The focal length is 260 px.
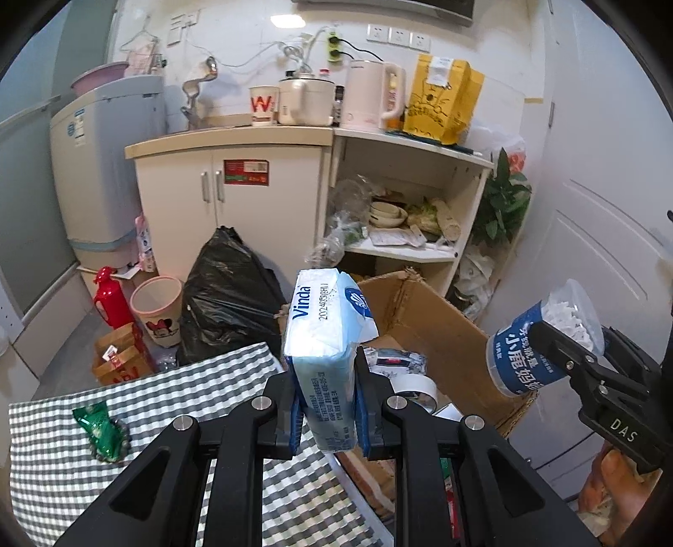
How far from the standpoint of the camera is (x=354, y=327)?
0.084 meters

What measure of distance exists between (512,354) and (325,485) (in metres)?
0.228

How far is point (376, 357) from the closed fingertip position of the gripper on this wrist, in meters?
0.266

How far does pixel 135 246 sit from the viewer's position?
86.9 centimetres

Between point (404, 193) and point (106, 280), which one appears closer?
point (106, 280)

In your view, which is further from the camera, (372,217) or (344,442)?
(372,217)

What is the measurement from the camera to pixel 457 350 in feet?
1.144

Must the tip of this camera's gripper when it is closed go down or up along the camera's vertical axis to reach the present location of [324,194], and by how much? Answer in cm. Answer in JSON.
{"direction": "up", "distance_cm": 30.3}

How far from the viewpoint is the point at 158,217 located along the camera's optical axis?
0.790 m

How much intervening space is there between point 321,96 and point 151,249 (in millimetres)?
856

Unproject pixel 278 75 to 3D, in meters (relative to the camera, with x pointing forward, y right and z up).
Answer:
(0.787, -0.197, 0.881)

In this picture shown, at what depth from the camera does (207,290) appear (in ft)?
2.532

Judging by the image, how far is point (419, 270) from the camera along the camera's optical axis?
1218mm

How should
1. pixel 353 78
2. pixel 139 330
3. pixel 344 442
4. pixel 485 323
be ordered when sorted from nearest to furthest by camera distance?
1. pixel 344 442
2. pixel 353 78
3. pixel 139 330
4. pixel 485 323

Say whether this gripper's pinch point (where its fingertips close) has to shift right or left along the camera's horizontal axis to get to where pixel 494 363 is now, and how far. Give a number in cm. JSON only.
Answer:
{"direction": "right", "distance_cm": 12.7}

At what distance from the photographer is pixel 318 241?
79.4 centimetres

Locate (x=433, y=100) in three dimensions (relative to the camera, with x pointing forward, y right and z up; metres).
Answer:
(0.598, 0.333, 0.584)

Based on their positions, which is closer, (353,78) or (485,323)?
(353,78)

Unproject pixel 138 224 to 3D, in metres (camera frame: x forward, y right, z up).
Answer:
(0.767, -0.708, 0.242)

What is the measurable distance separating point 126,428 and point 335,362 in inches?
14.38

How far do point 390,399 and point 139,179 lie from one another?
1.032m

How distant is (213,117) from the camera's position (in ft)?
2.969

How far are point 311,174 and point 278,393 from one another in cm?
67.8

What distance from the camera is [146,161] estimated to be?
2.159 ft

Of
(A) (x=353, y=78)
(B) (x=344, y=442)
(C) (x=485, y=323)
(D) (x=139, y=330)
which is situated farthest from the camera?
(C) (x=485, y=323)

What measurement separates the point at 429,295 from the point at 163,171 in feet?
2.847

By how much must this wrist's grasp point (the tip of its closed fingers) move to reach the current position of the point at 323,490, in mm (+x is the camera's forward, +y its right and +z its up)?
(89, -3, -184)
